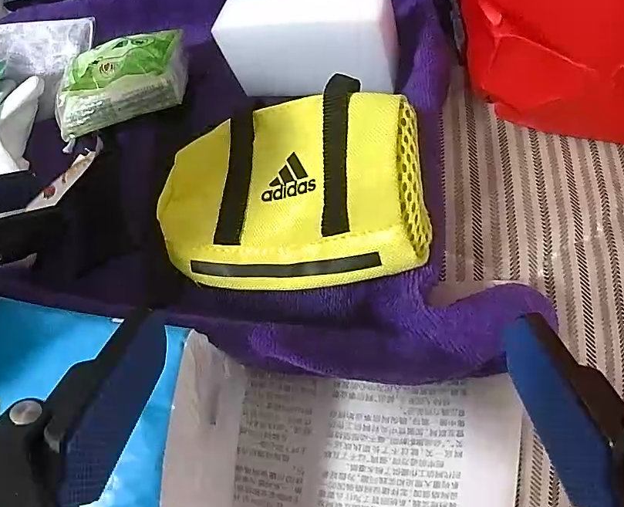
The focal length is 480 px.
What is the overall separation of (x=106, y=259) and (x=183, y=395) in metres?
0.11

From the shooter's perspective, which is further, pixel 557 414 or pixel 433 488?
pixel 433 488

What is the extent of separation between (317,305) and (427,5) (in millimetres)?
158

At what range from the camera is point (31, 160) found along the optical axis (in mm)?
255

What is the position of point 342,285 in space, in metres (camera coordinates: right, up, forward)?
(0.011, -0.011, 0.164)

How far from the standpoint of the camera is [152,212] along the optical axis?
223 millimetres

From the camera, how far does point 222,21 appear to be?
200 millimetres

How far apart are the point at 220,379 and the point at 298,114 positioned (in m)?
0.10

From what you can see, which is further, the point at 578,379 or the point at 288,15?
the point at 288,15

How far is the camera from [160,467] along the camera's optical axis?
0.12m

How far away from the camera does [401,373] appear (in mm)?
154

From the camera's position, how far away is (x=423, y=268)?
153mm

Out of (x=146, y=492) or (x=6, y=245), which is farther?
(x=6, y=245)

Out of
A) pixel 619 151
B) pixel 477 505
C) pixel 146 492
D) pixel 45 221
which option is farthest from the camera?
pixel 619 151

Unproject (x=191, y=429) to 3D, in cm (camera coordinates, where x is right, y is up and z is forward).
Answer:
(-3.8, -5.6, 14.0)

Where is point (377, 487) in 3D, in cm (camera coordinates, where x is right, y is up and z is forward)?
(2.3, -8.9, 16.3)

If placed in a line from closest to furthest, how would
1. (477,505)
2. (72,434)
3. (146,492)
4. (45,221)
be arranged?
1. (72,434)
2. (146,492)
3. (477,505)
4. (45,221)

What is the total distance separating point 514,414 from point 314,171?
0.12 meters

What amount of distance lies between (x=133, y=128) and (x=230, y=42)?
8.1 centimetres

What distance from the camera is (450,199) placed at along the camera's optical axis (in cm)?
20.7

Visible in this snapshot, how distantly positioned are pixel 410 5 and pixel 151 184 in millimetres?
161

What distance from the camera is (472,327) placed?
144mm

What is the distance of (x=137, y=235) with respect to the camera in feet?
0.72
